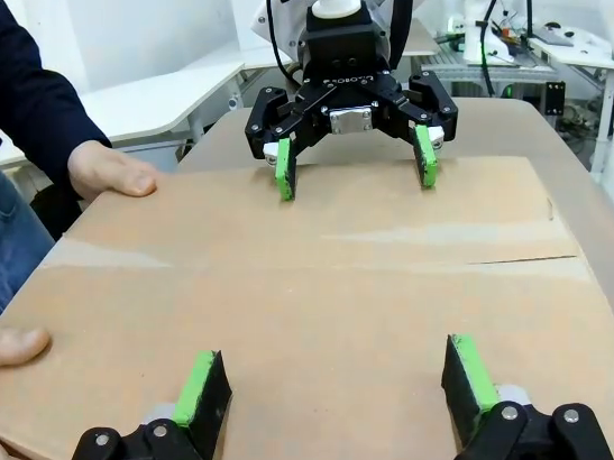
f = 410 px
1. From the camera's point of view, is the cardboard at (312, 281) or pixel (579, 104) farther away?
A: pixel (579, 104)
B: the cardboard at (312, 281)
A: pixel (579, 104)
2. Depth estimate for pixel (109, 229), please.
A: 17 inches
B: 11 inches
B: 11 inches
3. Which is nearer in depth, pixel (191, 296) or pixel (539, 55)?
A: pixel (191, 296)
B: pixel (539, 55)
A: pixel (191, 296)
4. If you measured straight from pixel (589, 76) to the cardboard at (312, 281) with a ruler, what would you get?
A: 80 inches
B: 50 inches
A: 80 inches
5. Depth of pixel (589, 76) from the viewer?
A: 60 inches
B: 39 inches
A: 60 inches
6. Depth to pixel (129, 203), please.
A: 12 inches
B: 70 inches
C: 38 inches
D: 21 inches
A: 12 inches
